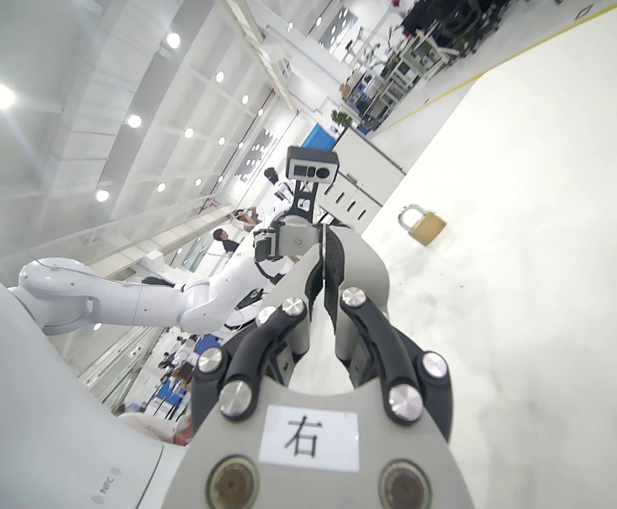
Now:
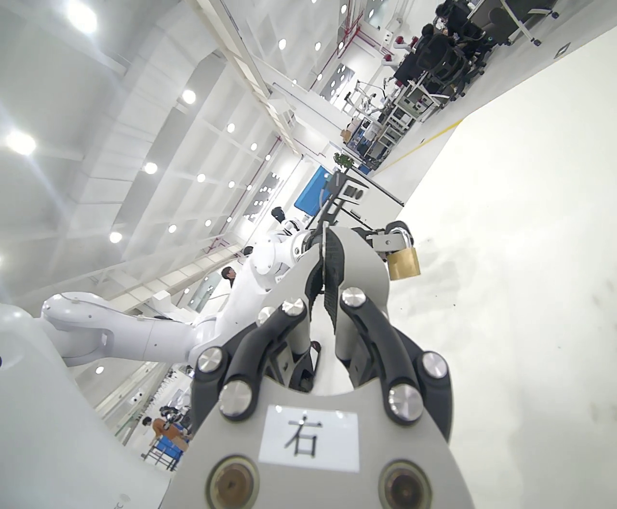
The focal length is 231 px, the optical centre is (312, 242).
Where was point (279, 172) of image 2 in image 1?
[273, 129]
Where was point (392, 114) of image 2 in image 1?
[396, 69]
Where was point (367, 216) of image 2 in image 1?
[364, 181]
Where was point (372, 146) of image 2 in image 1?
[373, 104]
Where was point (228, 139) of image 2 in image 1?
[217, 90]
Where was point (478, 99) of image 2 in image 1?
[490, 58]
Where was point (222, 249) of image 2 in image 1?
[214, 210]
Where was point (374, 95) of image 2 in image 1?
[378, 46]
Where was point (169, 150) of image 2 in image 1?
[153, 101]
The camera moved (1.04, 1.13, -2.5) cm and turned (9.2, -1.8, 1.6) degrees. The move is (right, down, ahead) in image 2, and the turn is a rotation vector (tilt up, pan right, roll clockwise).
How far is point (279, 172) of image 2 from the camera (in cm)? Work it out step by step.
In image 1: (273, 129)
Lens distortion: small
With the camera's turn undone = (273, 129) rotated by (-9.2, 1.8, -1.6) degrees = (280, 173)
Shift in x = 280 - 279 = 1 px, too small to triangulate
Depth by eye ≈ 638.2 cm
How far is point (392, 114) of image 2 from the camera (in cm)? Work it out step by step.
In image 1: (396, 69)
Lens distortion: small
With the camera's turn undone = (396, 69) rotated by (-9.2, 1.8, -1.6) degrees = (392, 118)
Shift in y = 118 - 114 = 4 px, too small to triangulate
Depth by eye ≈ 549.5 cm
